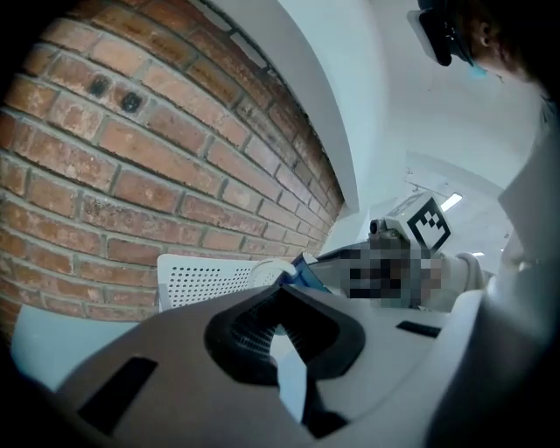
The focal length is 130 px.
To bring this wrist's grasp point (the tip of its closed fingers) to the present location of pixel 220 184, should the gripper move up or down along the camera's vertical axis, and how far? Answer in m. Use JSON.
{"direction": "up", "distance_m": 0.134}

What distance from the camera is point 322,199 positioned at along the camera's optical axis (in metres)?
0.64

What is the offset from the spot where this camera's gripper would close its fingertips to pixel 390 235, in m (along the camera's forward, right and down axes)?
(0.022, 0.127, -0.037)

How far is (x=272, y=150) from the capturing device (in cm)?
32.1

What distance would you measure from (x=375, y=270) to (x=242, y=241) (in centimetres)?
31.7

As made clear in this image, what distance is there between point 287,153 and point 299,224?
29.7cm

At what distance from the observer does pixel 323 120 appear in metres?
0.29

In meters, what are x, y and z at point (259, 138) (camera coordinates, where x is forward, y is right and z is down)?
(0.281, -0.047, -0.199)

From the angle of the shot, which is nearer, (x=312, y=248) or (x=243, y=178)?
(x=243, y=178)

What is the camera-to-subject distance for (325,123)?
300mm

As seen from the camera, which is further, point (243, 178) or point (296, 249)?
point (296, 249)

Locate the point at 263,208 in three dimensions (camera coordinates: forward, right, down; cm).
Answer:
(37.6, -4.5, -4.0)

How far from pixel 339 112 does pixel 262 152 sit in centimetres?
21.0

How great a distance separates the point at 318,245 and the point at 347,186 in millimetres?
412

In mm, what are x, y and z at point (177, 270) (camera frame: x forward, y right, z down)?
(235, -221, 105)

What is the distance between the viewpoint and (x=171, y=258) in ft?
0.72

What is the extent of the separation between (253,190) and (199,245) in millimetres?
186

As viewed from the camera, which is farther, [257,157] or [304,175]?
[304,175]

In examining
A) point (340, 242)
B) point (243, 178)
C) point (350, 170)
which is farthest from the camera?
point (340, 242)

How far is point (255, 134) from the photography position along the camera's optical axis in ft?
0.88

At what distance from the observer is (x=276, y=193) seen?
0.39 meters

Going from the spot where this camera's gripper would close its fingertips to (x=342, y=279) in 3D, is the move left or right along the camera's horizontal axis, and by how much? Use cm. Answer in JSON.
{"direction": "right", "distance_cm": 6.8}

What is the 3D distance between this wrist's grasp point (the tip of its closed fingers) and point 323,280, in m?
0.07

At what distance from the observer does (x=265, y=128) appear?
27.9 cm

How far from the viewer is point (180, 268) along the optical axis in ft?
0.79

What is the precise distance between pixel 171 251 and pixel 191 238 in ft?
0.16

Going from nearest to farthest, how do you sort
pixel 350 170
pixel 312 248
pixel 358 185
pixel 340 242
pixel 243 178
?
1. pixel 243 178
2. pixel 350 170
3. pixel 358 185
4. pixel 312 248
5. pixel 340 242
